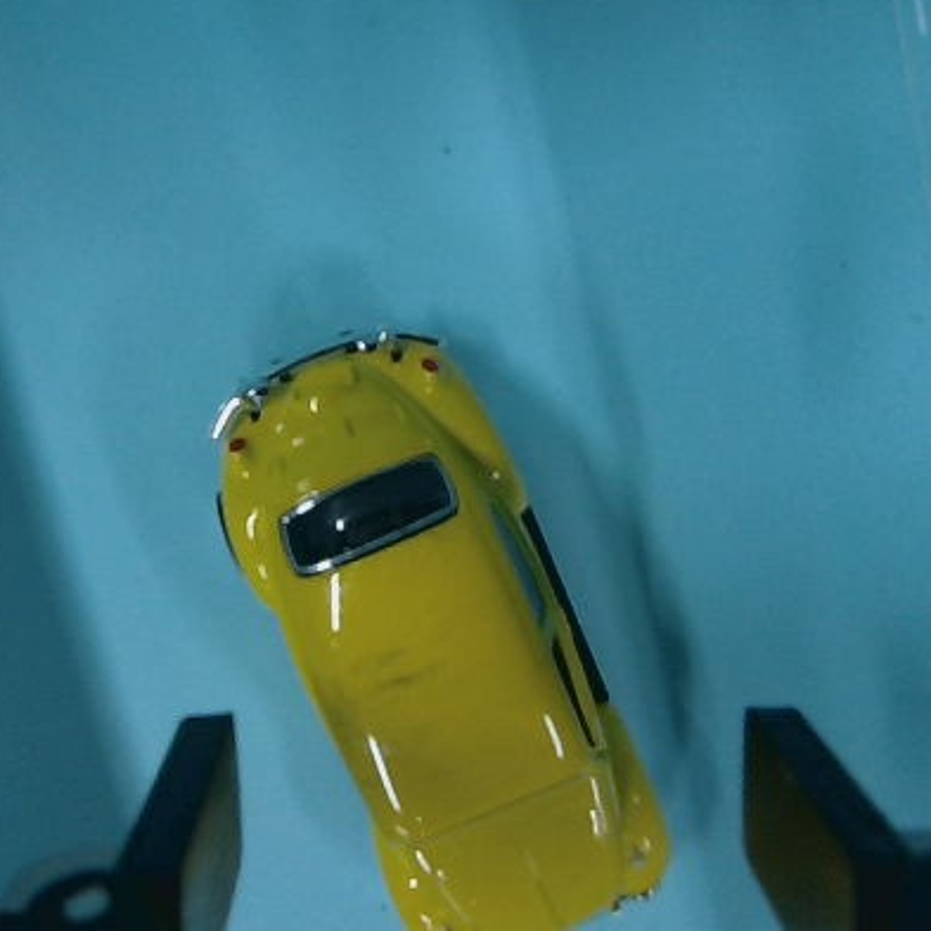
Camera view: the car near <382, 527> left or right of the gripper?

Left

